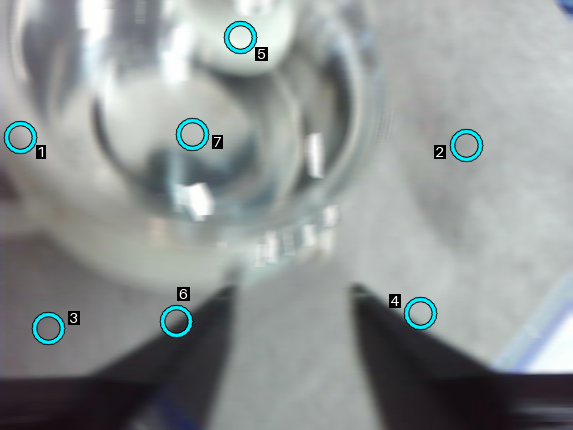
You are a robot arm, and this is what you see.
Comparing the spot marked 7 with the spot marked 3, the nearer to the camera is the spot marked 3.
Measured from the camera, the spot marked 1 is 19 cm away.
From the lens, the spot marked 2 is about 51 cm away.
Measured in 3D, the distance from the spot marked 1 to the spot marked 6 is 18 cm.
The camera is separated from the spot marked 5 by 21 cm.
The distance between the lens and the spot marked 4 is 41 cm.
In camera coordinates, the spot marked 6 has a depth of 32 cm.
